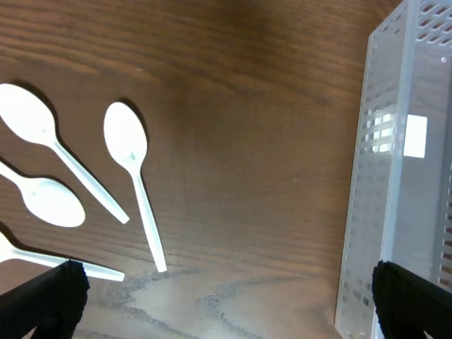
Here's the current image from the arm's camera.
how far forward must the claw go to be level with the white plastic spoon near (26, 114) 20.9 cm.
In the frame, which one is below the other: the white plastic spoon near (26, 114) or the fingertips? The fingertips.
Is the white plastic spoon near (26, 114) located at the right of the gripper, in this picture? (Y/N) N.
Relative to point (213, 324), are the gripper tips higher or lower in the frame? Higher.
